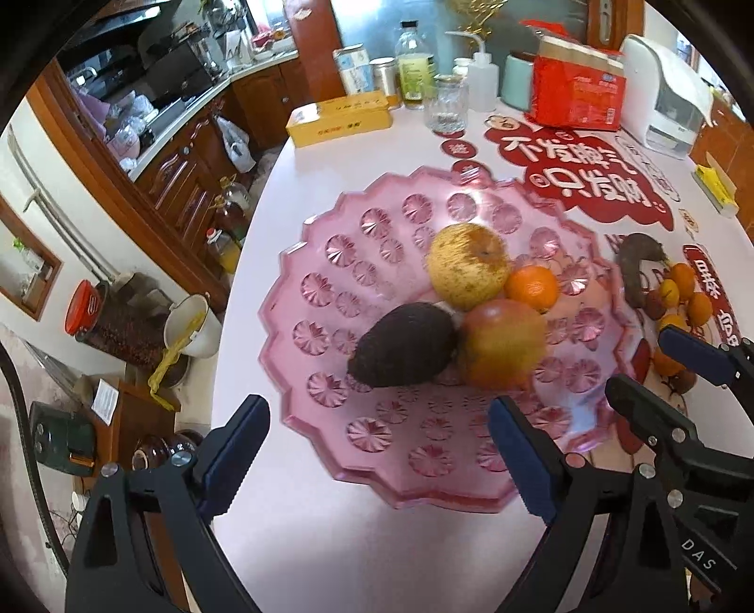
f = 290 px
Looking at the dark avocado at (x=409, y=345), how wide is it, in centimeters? About 7.3 cm.
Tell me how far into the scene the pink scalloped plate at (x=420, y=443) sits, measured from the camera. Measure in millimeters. About 174 mm.
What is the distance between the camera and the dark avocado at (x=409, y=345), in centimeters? About 18.8 cm.
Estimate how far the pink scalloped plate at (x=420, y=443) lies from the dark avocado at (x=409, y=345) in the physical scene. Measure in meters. About 0.065 m.
